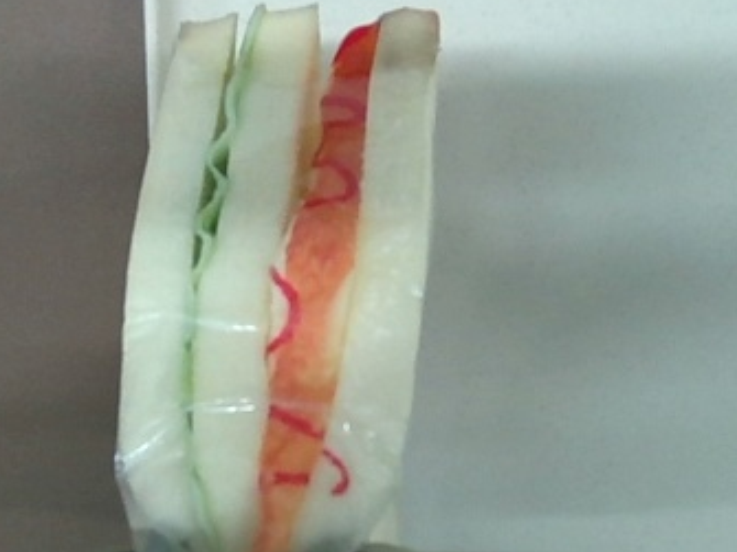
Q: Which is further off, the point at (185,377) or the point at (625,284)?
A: the point at (625,284)
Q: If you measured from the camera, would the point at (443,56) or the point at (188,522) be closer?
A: the point at (188,522)
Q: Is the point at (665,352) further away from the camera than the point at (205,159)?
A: yes
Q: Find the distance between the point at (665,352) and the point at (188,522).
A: around 188 mm
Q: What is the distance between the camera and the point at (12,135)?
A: around 237 mm
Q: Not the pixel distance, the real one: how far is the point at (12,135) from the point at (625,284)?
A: around 184 mm
